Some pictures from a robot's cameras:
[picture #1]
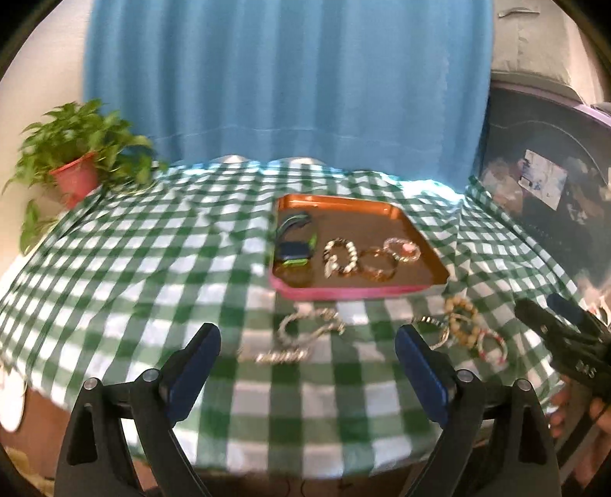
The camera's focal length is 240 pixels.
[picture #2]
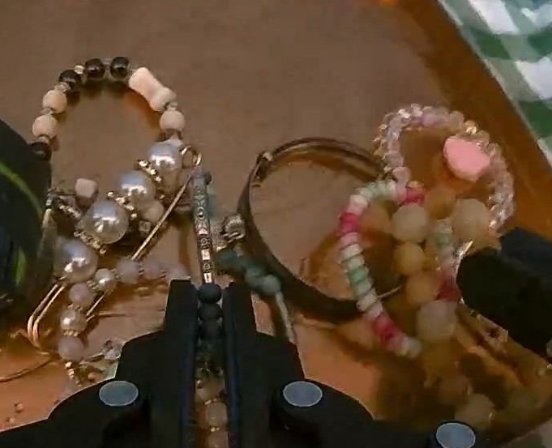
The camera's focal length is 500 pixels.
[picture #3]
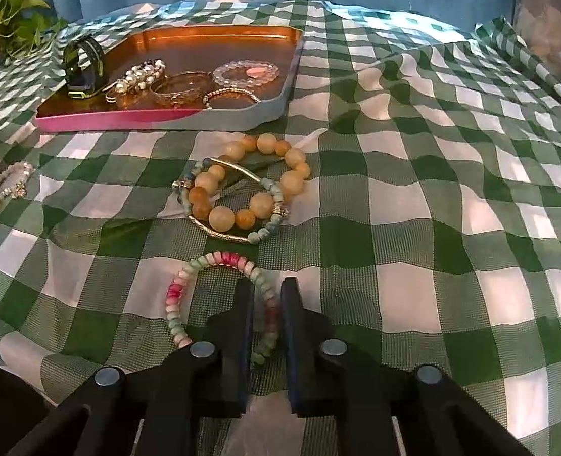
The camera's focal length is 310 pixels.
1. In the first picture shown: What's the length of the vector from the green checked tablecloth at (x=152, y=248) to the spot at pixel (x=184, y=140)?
374 mm
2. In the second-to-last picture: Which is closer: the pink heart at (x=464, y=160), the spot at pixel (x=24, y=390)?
the spot at pixel (x=24, y=390)
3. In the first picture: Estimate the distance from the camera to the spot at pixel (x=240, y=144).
614 mm
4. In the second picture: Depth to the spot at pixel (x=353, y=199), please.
154 mm
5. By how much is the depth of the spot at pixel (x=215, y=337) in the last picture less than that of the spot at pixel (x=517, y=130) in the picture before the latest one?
117 mm
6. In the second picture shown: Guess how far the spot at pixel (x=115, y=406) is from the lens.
78 mm
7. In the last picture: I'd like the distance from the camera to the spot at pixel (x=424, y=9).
413 mm
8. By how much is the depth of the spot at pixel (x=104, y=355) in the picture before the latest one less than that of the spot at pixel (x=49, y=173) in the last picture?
63 mm
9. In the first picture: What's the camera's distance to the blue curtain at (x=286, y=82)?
504 mm
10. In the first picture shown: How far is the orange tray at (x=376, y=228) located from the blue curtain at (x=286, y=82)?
437 mm
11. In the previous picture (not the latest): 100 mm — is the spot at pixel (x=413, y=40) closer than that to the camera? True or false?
false
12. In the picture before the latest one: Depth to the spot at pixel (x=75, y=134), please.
156 mm
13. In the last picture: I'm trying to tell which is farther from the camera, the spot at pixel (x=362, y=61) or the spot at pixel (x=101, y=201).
the spot at pixel (x=362, y=61)
